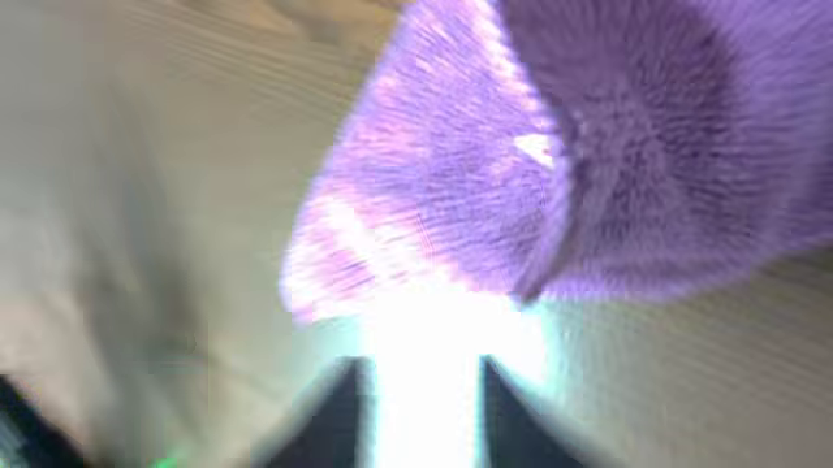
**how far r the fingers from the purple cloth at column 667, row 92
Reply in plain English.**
The gap between the jaw tips and the purple cloth at column 667, row 92 is about 0.100m.

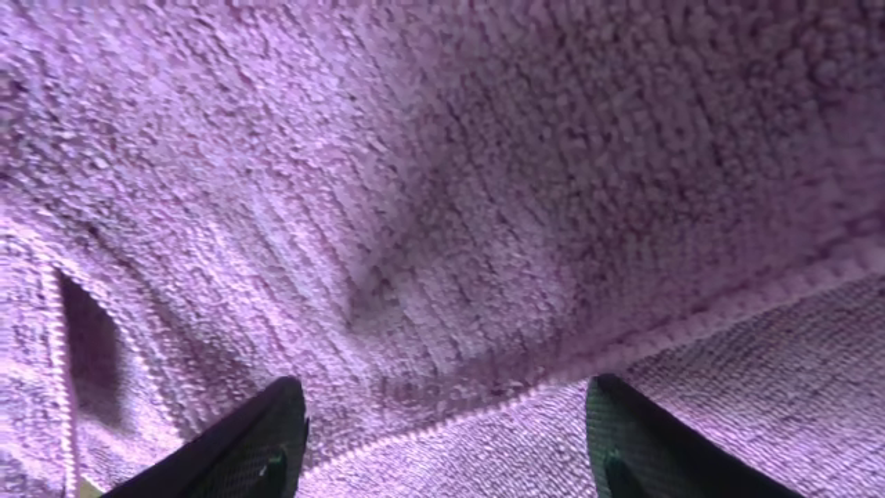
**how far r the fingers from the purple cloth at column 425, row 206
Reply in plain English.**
The gap between the jaw tips and the purple cloth at column 425, row 206 is about 0.043m.

